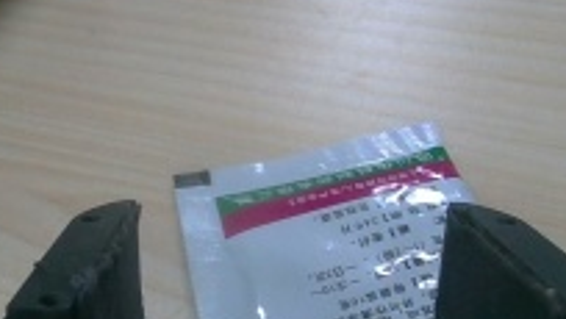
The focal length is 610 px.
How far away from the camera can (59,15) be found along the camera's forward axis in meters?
0.20

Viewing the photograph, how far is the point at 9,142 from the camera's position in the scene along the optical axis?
0.542 ft

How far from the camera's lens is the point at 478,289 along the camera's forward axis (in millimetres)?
85

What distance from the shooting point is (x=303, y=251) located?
135 millimetres

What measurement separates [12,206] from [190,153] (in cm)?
4.8

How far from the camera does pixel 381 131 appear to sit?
0.545 ft

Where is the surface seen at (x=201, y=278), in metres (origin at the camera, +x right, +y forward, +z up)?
(-0.019, 0.133, -0.027)

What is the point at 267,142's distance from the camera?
164mm

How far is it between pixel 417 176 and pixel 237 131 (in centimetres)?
5.0

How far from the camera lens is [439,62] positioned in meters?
0.18

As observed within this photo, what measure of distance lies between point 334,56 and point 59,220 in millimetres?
93

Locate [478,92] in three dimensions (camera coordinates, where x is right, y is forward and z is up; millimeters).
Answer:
(54, 175, 18)

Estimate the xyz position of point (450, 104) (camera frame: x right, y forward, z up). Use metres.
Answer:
(0.046, 0.173, 0.015)

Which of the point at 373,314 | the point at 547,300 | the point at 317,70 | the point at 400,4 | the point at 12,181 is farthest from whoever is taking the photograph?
the point at 400,4

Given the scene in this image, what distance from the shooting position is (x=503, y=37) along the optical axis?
192 millimetres

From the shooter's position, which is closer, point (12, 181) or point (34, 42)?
point (12, 181)

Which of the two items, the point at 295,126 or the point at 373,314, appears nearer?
the point at 373,314

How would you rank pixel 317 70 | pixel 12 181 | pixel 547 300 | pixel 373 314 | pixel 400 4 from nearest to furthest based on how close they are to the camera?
pixel 547 300
pixel 373 314
pixel 12 181
pixel 317 70
pixel 400 4

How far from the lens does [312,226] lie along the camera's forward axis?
0.14 metres

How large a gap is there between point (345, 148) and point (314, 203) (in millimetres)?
21

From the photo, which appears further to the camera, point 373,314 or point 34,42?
point 34,42

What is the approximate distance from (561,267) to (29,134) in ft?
0.46
